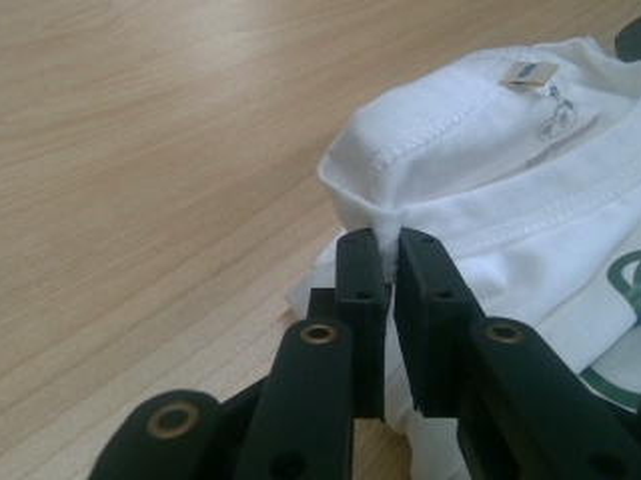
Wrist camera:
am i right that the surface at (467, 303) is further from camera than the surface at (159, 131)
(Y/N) N.
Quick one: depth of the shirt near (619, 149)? 11.1 cm.
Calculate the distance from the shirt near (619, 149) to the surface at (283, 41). 17.5 cm.
